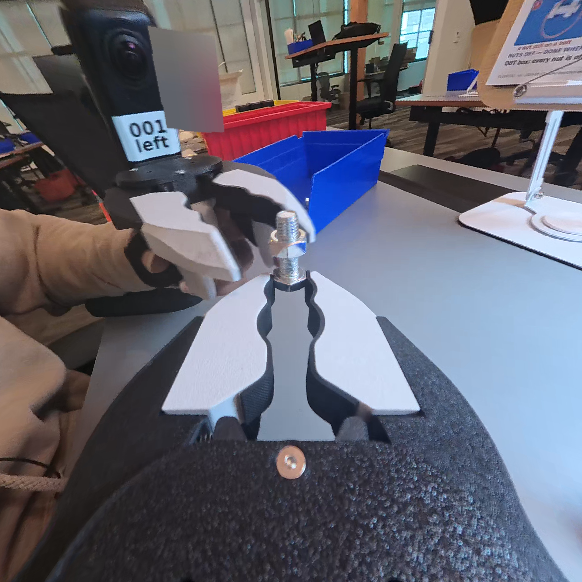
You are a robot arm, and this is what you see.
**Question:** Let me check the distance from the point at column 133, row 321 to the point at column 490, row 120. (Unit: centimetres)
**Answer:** 208.5

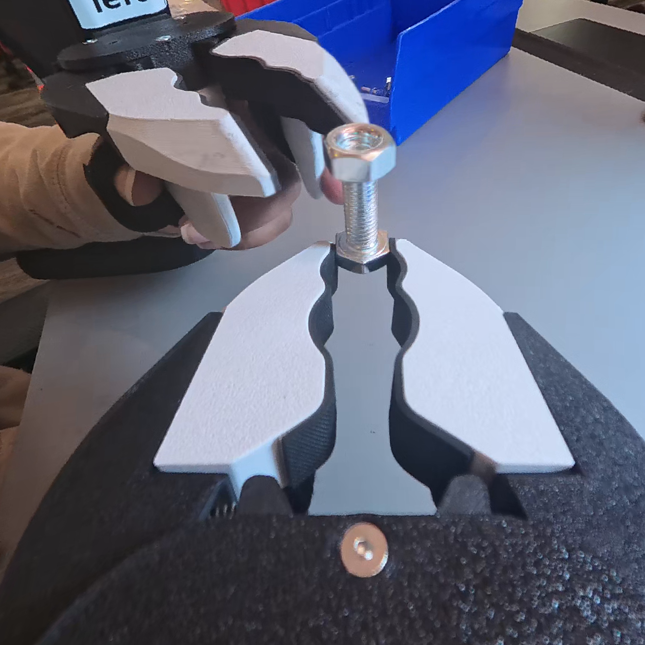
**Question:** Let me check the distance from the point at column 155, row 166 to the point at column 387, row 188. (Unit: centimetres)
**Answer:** 25.2

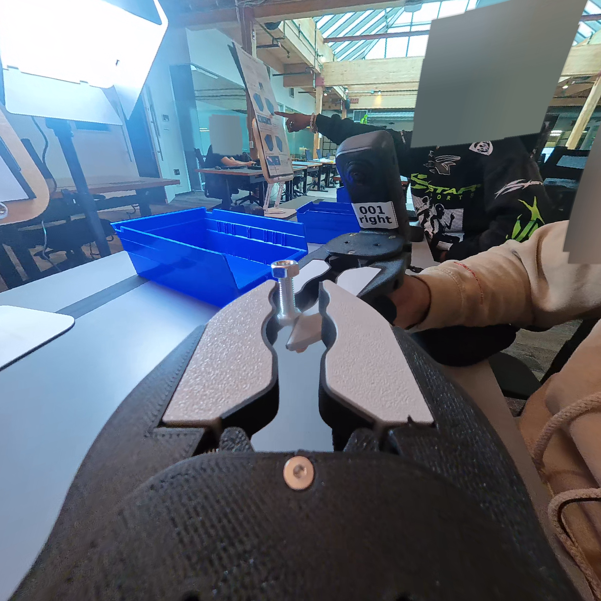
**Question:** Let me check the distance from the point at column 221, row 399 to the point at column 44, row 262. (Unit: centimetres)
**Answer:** 270.0

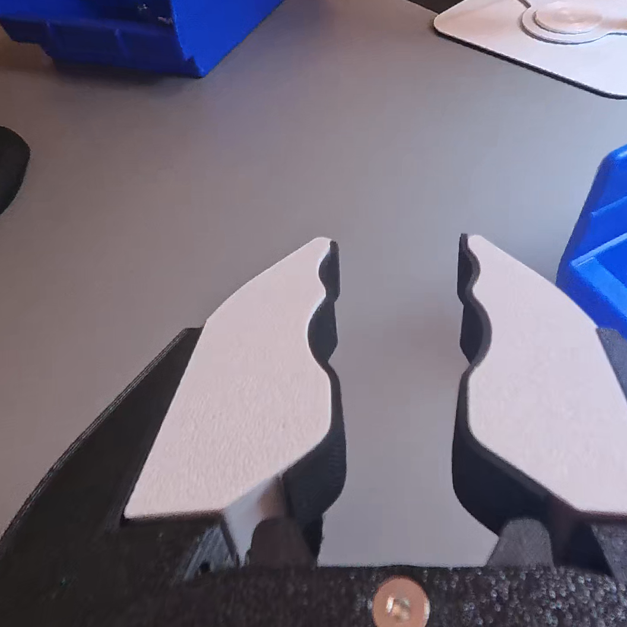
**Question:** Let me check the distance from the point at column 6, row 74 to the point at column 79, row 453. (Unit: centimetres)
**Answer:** 58.1

